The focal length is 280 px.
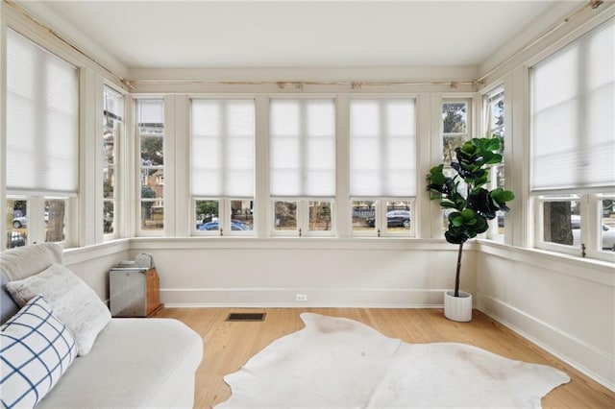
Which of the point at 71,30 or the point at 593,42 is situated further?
the point at 71,30

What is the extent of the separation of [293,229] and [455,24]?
2.76m

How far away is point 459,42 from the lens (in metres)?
2.98

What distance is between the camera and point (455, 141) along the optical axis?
362 centimetres

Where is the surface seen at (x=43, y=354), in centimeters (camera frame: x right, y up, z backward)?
(-112, -64, -120)

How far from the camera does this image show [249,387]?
198cm

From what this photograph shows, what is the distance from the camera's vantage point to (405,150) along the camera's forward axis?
355cm

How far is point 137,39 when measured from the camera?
291cm

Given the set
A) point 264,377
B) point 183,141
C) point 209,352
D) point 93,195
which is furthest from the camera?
point 183,141

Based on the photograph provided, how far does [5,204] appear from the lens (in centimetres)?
210

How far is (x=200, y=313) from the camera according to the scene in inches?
131

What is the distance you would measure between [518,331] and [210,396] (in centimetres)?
292

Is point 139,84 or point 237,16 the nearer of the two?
point 237,16

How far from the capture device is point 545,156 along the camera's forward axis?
2.61m

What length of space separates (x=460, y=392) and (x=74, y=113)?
4065mm

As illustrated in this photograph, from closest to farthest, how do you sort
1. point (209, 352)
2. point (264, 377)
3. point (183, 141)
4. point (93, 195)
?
point (264, 377)
point (209, 352)
point (93, 195)
point (183, 141)

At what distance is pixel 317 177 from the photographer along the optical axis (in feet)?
11.7

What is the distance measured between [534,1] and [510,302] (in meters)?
2.83

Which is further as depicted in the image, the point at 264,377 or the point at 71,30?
the point at 71,30

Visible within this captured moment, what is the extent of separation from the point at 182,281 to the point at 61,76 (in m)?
2.45

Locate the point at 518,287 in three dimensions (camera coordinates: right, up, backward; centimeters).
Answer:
(215, -85, -289)

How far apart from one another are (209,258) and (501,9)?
3913 mm

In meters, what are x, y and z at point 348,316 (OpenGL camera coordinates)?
(0.47, -1.28, -3.23)
